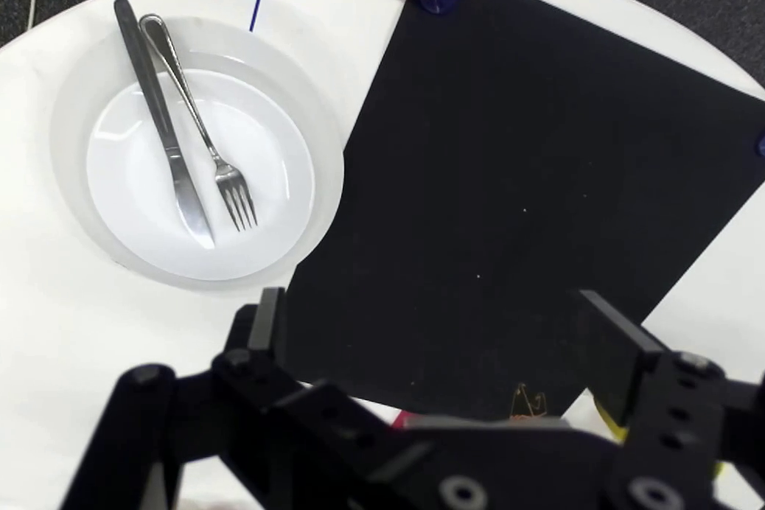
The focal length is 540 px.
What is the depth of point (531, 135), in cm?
45.6
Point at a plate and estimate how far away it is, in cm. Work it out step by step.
Pixel: (265, 113)
Edges: (51, 153), (341, 153)
Span in pixels = 341 − 51 = 290 px
True span ≈ 23.4 cm
Distance = focal length × true span ÷ span in pixels = 540 × 23.4 ÷ 290 = 43.6 cm
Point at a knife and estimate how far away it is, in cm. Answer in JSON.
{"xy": [186, 195], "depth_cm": 45.4}
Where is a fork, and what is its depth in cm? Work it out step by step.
Pixel: (229, 179)
Edges: (149, 14), (251, 226)
Span in pixels = √((251 − 149)² + (226 − 14)²) = 235 px
True span ≈ 18.4 cm
Distance = focal length × true span ÷ span in pixels = 540 × 18.4 ÷ 235 = 42.3 cm
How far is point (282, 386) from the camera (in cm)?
10.7
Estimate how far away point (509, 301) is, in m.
0.541
